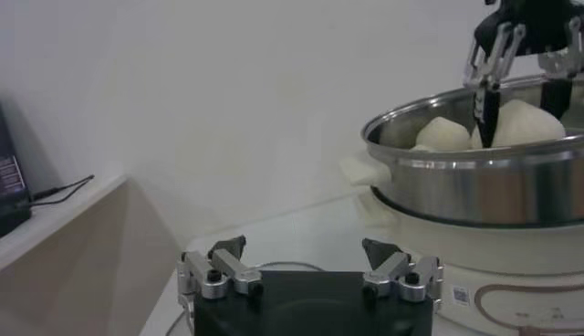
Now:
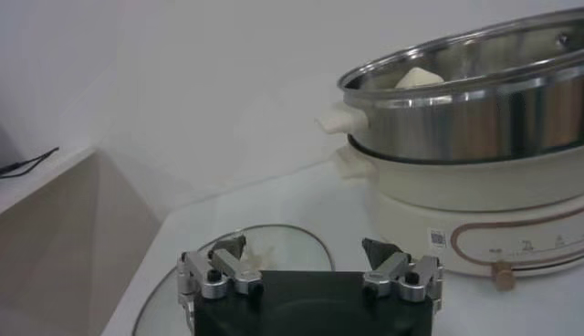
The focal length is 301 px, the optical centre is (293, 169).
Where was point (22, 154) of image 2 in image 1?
[61, 179]
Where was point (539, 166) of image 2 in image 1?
[568, 235]
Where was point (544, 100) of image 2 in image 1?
[571, 173]
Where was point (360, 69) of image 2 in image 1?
[383, 117]
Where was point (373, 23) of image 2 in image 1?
[397, 66]
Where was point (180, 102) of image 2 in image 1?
[207, 136]
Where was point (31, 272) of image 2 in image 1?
[57, 291]
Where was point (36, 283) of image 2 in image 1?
[61, 302]
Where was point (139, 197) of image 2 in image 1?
[163, 224]
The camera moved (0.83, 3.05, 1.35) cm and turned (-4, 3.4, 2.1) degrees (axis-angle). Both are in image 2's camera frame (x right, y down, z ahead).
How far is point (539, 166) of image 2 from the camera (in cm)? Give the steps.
Same point in image 1: (568, 235)
Lens distortion: small
With the camera's turn undone = (568, 235) rotated by (4, -3.4, -2.1) degrees = (536, 201)
Parallax in y = 201 - 166 = 35 px
Pixels from centre = 201 - 169 = 32 px
Depth = (focal length × move down - pixels from centre × move ahead) / parallax = (301 × 3.05 - 32 × 1.35) / 35 = (918.05 - 43.2) / 35 = 874.85 / 35 = 25.0 cm
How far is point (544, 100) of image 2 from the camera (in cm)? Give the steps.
Same point in image 1: (571, 173)
Lens distortion: small
With the camera's turn undone = (571, 173) rotated by (4, -3.4, -2.1) degrees = (540, 143)
Parallax in y = 143 - 100 = 43 px
Pixels from centre = 143 - 169 = -26 px
Depth = (focal length × move down - pixels from centre × move ahead) / parallax = (301 × 3.05 - (-26) × 1.35) / 43 = (918.05 - (-35.1)) / 43 = 953.15 / 43 = 22.2 cm
